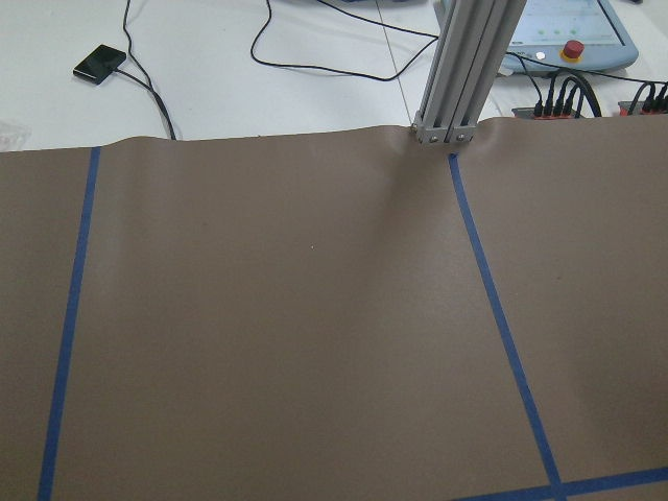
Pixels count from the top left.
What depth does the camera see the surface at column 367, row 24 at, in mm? Approximately 847 millimeters.
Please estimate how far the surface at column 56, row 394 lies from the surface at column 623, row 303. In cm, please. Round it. Around 53 centimeters.
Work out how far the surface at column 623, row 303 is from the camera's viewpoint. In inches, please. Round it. It's about 19 inches away.
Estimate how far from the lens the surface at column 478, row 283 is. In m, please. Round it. It's about 0.48 meters away.
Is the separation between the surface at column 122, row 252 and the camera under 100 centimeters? Yes
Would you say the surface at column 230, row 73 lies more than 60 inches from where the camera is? No
